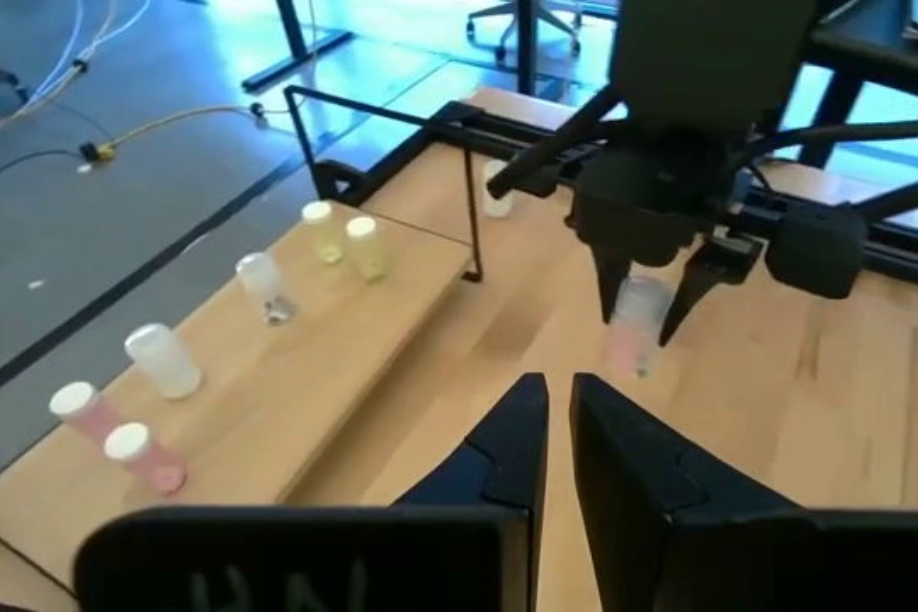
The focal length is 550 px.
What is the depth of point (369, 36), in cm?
326.5
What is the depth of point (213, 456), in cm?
41.5
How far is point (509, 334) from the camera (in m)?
0.551
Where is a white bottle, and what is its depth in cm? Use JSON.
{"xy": [155, 349], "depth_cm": 41.5}
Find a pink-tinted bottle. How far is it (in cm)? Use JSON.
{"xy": [133, 449], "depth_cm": 35.3}
